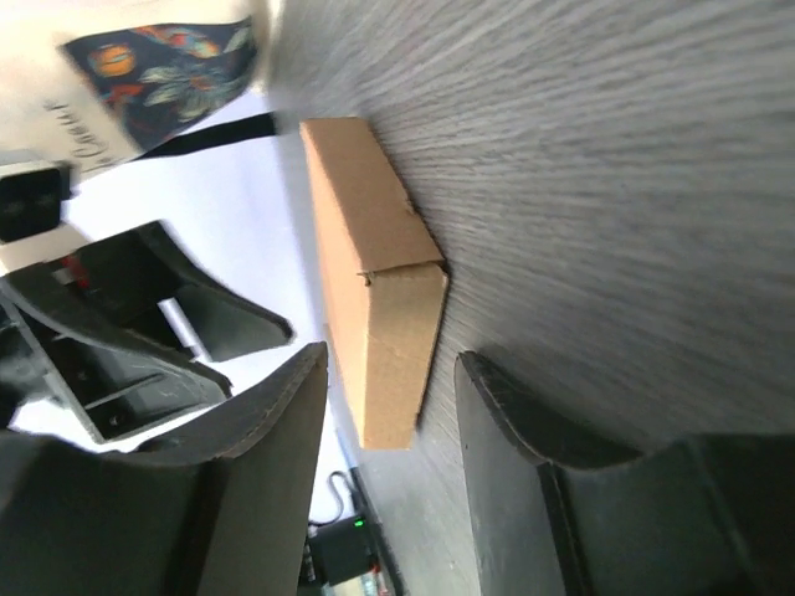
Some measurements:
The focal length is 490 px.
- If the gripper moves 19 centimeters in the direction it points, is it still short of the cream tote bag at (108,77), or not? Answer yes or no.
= yes
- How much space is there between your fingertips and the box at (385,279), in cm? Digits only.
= 2.5
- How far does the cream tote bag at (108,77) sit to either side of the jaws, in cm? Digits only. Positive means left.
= +21.1
